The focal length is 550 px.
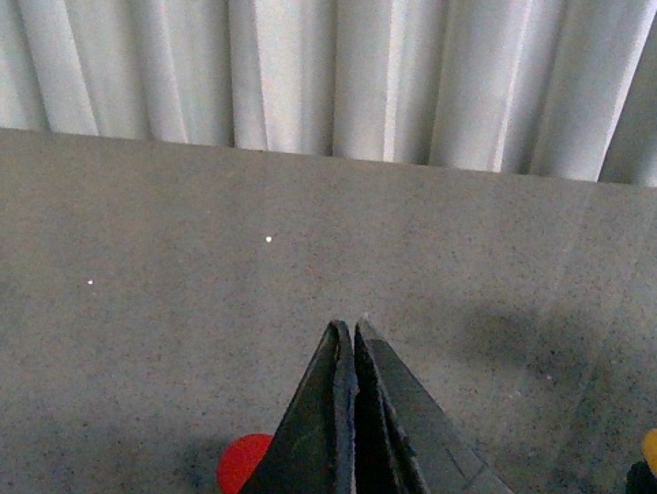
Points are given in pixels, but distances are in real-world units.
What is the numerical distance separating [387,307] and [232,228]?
196 millimetres

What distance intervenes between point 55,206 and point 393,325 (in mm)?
405

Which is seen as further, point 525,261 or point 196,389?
point 525,261

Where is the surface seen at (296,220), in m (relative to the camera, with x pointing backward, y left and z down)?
(-0.602, 0.036, -0.030)

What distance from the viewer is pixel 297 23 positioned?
0.640 metres

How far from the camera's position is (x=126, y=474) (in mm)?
338

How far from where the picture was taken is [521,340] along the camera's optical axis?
17.97 inches

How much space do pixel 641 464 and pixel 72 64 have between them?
2.349 feet

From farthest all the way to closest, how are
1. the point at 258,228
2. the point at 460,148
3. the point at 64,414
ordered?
1. the point at 460,148
2. the point at 258,228
3. the point at 64,414

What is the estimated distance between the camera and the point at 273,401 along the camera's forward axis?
391 mm

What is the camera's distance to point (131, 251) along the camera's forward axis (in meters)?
0.537

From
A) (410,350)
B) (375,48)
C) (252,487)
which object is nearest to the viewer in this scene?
(252,487)

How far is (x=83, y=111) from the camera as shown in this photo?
720 millimetres

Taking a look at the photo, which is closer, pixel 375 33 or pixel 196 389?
pixel 196 389

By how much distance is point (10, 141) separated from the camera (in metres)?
0.743

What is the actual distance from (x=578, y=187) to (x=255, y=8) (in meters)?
0.456

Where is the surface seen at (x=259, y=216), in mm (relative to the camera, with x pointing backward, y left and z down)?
(-604, 77, -34)

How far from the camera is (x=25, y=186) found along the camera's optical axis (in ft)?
2.092

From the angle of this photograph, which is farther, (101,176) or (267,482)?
(101,176)

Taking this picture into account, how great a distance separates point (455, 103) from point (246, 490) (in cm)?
66.3

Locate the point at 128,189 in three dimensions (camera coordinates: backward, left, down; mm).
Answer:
(-644, 242, -70)

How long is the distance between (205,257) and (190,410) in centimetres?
18.7

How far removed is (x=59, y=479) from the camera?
332 millimetres
